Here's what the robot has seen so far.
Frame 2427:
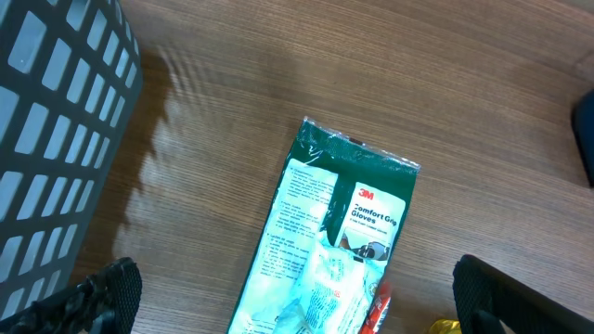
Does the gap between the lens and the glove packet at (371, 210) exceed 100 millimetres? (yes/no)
Yes.

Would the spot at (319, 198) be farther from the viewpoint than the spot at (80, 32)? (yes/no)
Yes.

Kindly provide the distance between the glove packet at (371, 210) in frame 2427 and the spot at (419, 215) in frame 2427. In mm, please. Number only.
64

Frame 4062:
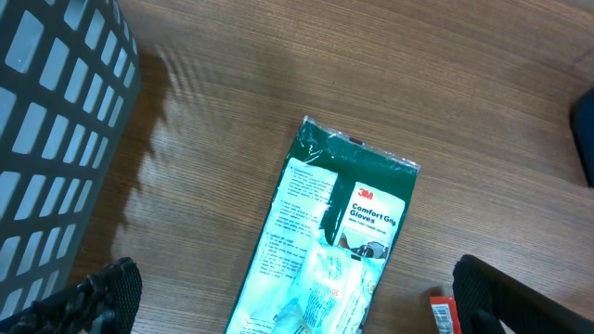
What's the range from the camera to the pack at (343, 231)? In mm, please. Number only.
298

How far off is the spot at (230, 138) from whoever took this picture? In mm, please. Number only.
309

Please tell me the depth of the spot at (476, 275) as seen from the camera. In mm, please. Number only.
81

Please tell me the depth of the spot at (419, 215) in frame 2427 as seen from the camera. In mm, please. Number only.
326

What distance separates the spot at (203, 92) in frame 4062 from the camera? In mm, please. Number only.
311

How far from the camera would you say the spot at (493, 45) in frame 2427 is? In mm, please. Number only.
366

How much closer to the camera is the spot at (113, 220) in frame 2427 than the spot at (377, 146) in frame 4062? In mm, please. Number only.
44

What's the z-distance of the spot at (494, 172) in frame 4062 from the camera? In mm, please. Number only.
344

